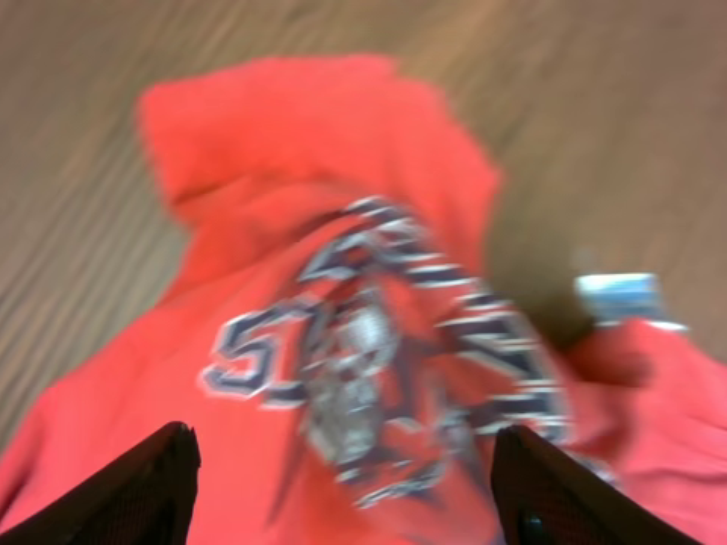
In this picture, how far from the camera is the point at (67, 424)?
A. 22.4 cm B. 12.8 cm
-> A
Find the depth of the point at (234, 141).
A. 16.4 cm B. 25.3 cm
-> B
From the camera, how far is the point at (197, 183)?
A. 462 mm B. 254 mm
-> B
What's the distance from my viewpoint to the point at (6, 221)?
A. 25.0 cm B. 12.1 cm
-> A
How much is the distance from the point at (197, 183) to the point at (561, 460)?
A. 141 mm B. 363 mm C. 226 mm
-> C
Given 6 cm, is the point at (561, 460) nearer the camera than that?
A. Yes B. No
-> B
